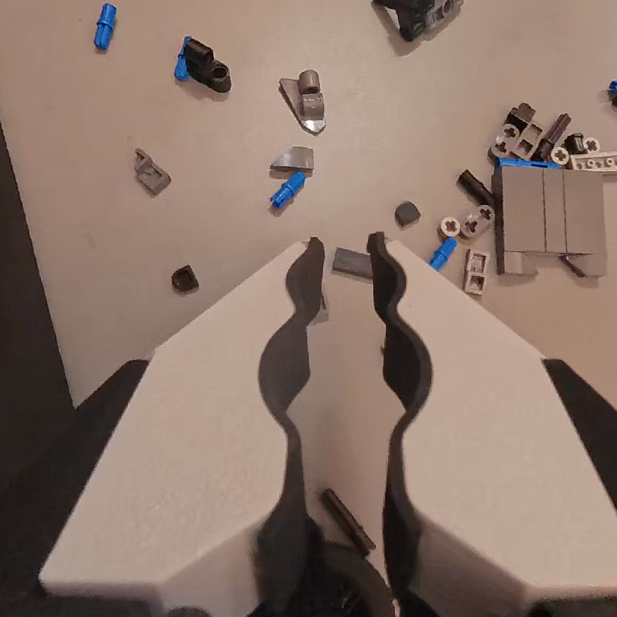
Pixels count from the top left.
what depth is point <450, 0> at
Report lengths in cm.
Answer:
23.2
For the log: distance between the ribbed grey block at pixel <550, 208> and the small dark grey tile at pixel <352, 262> in cm?
Answer:
7.7
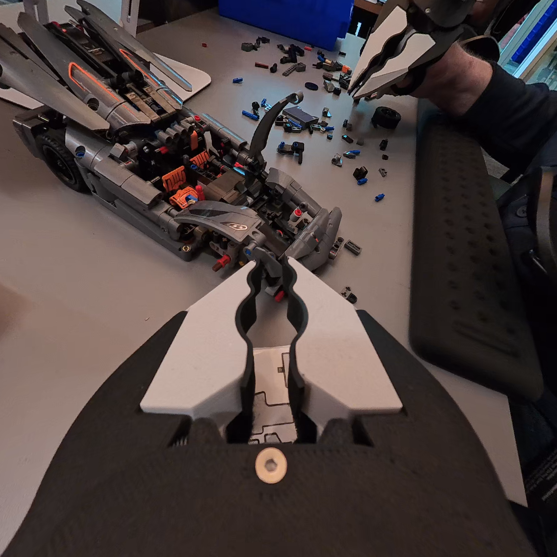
what depth is the half-built lego car at pixel <172, 167> at
Report lengths in cm.
Answer:
20.5
For the log: distance between point <520, 252> and the half-built lego car at pixel <172, 167> in cm?
Answer:
34.8
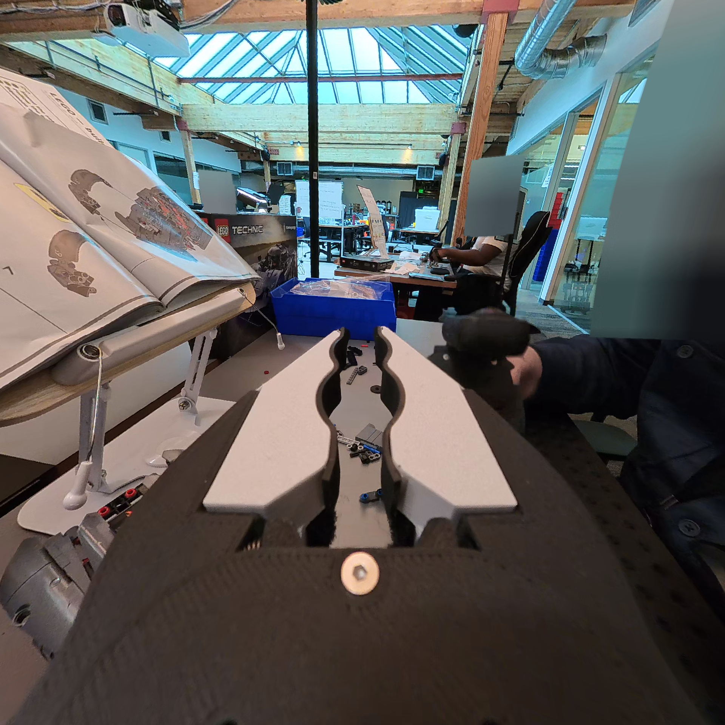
what depth is the open instruction booklet at pixel <98, 235> at
Report lengths in cm.
Answer:
25.1
For the log: distance between the white metal stand at pixel <92, 439> and the pale smooth table at pixel <243, 372> in cm?
Answer:
29.7
